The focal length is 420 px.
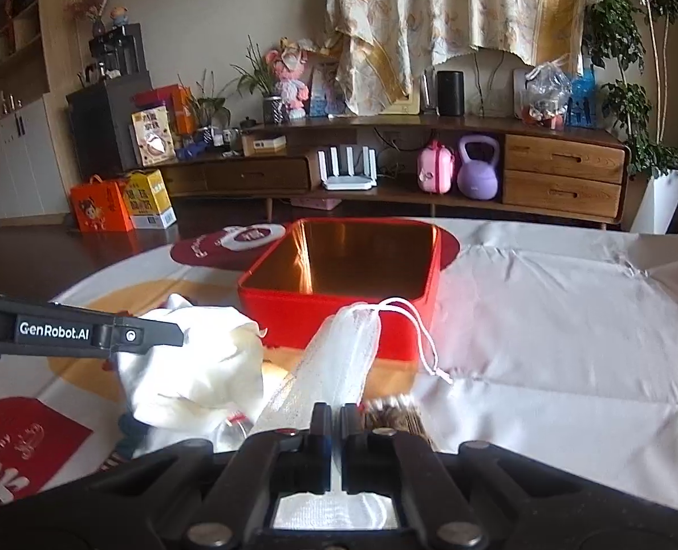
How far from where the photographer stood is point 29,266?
6.689 feet

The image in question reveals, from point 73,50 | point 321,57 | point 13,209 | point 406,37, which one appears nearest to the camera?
point 406,37

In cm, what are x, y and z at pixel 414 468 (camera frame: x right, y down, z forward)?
(1.5, 3.7, 7.6)

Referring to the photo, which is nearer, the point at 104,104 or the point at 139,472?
the point at 139,472

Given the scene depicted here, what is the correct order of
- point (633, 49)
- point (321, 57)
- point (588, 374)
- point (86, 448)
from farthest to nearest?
point (321, 57), point (633, 49), point (588, 374), point (86, 448)

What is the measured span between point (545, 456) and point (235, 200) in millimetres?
2290

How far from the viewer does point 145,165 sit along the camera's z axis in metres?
2.136

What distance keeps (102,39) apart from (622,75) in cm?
277.6

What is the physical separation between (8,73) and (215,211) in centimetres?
248.3

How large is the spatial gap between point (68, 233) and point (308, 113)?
1.745 metres

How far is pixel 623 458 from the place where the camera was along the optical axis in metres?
0.240

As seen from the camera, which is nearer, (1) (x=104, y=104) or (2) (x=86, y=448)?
(2) (x=86, y=448)

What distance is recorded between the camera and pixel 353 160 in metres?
1.932

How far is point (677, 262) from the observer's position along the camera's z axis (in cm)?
43.4

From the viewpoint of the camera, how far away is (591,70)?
54.99 inches

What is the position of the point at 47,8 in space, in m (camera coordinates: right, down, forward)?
(-1.929, -1.855, 1.913)

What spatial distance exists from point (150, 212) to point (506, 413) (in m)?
2.203

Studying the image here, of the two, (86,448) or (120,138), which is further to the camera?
(120,138)

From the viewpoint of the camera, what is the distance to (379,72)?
1744mm

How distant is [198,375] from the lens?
21.4cm

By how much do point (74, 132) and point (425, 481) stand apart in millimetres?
2864

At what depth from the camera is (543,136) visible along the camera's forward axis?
4.655 feet

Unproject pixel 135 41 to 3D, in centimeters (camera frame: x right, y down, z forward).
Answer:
(-121.4, -145.1, 208.4)
